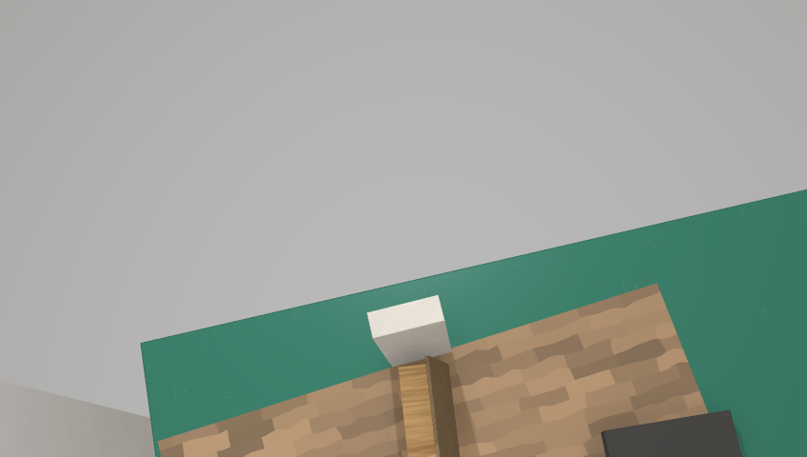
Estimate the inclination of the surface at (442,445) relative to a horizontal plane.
Roughly 75 deg.
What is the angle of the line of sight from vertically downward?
Roughly 17 deg.
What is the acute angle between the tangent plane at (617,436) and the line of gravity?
Roughly 90 deg.
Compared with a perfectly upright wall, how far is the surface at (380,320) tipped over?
Roughly 90 deg.
